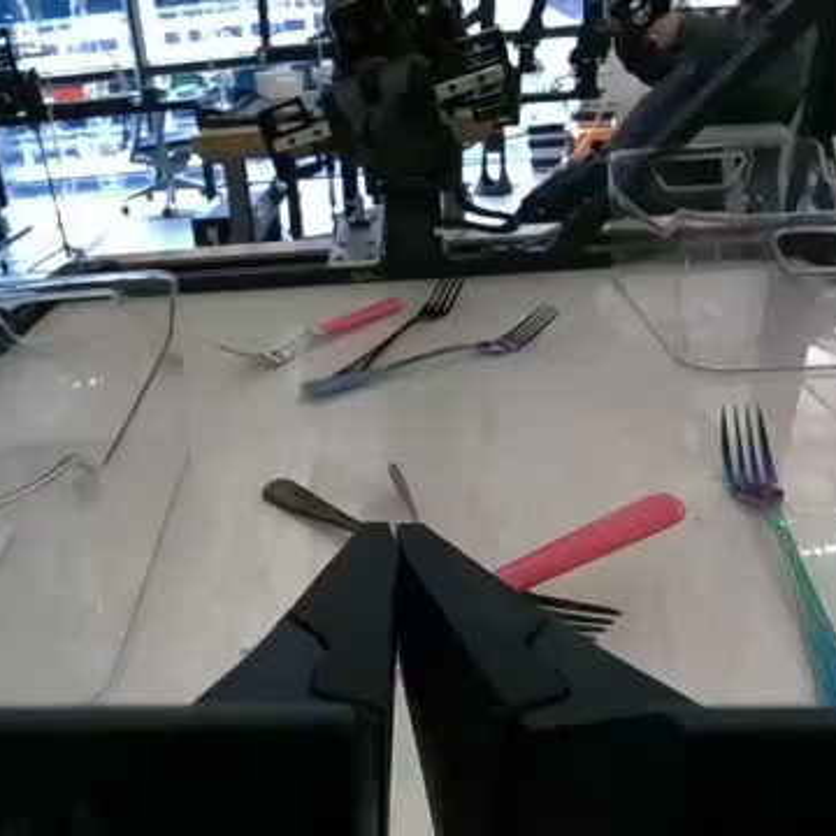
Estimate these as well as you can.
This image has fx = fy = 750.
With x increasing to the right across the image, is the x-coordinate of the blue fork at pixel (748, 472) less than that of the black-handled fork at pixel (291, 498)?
no
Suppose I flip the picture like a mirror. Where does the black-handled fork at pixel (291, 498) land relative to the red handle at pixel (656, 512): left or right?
right
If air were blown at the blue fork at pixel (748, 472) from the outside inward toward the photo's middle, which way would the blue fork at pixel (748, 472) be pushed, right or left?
left
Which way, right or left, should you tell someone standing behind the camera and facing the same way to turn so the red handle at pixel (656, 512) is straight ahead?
right
